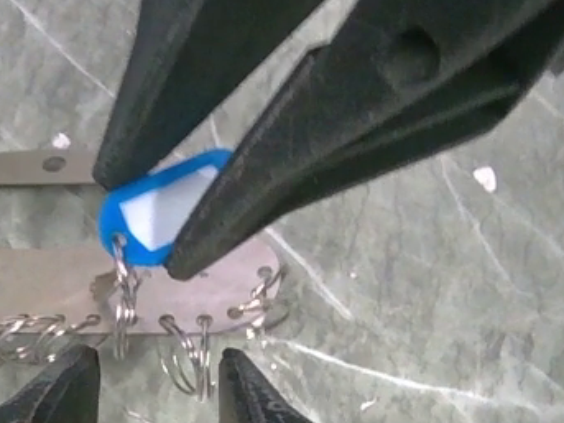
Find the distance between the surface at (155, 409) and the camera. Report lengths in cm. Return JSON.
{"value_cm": 21.7}
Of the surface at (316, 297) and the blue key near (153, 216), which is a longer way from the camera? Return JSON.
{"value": "surface at (316, 297)"}
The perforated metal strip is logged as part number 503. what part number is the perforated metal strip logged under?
The perforated metal strip is logged as part number 503.
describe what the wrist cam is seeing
Dark gripper jaws are around a small tag linked by rings to a flat metal strip with holes, over a greenish-grey marbled surface.
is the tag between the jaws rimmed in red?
No, its rim is blue.
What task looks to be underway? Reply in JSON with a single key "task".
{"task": "gripping a key tag attached by rings to a perforated metal strip"}
